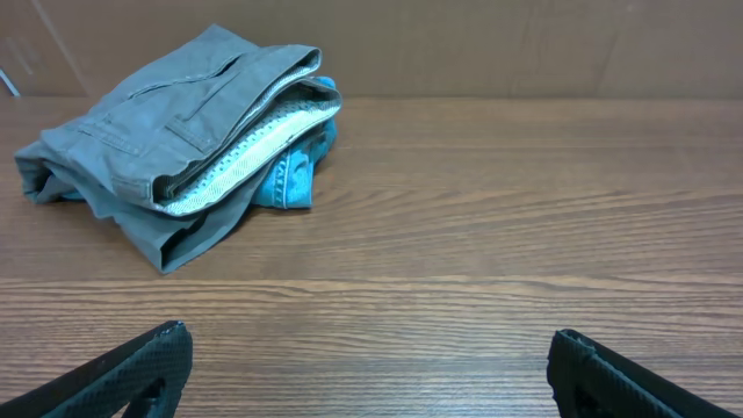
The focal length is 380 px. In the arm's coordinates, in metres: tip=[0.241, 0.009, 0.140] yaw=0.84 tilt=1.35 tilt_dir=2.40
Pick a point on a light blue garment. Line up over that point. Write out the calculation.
Light blue garment: at (285, 191)
Where the gripper would land: below the picture
Gap right in the picture ≈ -0.082 m
Gap up in the picture ≈ 0.242 m
Picture right, in the arm's axes = (cos(yaw), sin(yaw)) = (cos(0.84), sin(0.84)) = (0.667, 0.745)
Picture up, in the arm's axes = (-sin(yaw), cos(yaw)) = (-0.745, 0.667)
Move = gap right × picture right + gap up × picture up = -0.082 × (0.667, 0.745) + 0.242 × (-0.745, 0.667) = (-0.235, 0.100) m
Goal = tip + move = (0.241, 0.009) + (-0.235, 0.100) = (0.006, 0.109) m
Length of the move = √((-0.235)² + 0.100²) = 0.255 m
Already lined up (within 0.02 m)? 0.255 ≥ 0.02, so no
